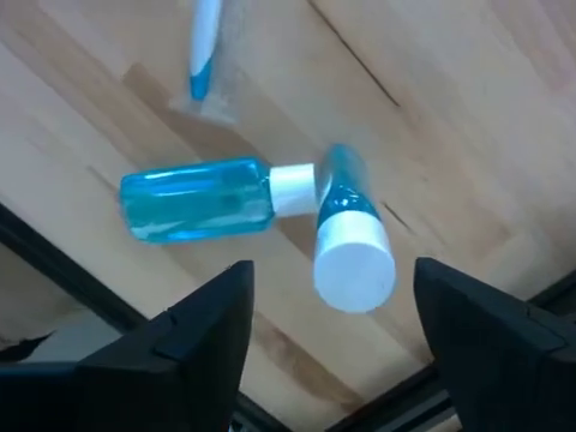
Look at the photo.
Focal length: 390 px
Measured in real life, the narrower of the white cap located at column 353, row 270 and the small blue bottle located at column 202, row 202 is the white cap.
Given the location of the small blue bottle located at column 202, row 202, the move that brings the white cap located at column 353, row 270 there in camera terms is 6.3 cm to the left, 2.2 cm up and 7.1 cm forward.
